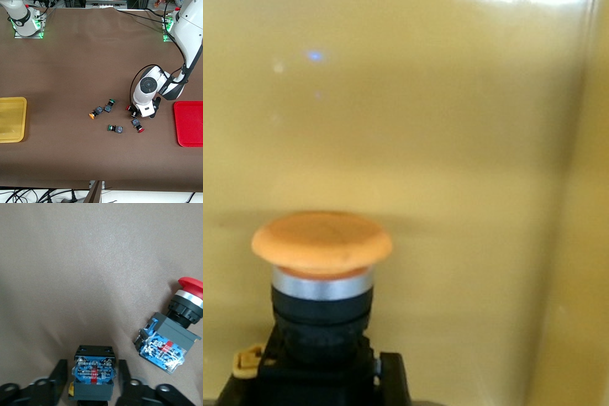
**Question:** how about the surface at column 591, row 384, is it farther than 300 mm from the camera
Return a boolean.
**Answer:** false

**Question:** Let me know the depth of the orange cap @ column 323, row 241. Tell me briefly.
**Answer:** The camera is 129 mm from the orange cap @ column 323, row 241.

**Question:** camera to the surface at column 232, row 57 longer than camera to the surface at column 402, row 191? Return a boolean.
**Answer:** false

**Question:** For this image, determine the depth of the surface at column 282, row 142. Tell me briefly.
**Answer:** It's roughly 141 mm from the lens.

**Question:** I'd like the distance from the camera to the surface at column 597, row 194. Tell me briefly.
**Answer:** Maybe 152 mm.

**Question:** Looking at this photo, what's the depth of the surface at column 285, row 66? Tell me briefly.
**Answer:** Somewhere near 134 mm.

